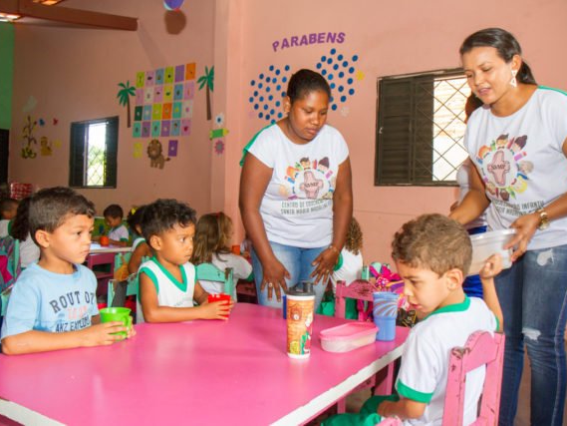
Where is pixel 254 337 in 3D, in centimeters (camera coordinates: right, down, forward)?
(-8, 36, 145)

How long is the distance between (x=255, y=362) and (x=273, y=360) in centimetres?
5

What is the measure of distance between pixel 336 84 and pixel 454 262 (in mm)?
4114

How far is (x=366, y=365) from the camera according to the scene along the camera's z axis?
1.25m

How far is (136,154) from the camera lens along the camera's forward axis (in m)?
7.02

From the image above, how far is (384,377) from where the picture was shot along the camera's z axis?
1.72 metres

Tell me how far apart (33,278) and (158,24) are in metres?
6.07

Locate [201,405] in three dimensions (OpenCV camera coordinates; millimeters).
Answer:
(-152, 358, 945)

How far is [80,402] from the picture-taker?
0.94m

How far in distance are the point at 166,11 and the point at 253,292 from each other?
15.4 feet

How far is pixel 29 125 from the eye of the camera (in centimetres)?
862

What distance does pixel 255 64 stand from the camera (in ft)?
18.7

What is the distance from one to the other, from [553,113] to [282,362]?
1.15 m

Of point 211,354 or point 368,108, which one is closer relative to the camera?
point 211,354

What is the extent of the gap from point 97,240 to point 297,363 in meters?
4.64

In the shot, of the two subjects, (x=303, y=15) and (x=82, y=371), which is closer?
(x=82, y=371)

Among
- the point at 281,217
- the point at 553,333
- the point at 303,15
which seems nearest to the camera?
the point at 553,333

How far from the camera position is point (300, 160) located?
2.10 metres

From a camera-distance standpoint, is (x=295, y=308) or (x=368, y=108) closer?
(x=295, y=308)

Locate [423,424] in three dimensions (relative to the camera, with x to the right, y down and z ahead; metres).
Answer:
(0.33, 0.49, 1.19)

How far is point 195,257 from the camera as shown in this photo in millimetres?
3196

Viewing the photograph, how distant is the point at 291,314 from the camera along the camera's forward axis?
1.25 m

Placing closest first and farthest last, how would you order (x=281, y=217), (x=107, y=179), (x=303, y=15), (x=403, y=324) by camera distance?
(x=281, y=217)
(x=403, y=324)
(x=303, y=15)
(x=107, y=179)
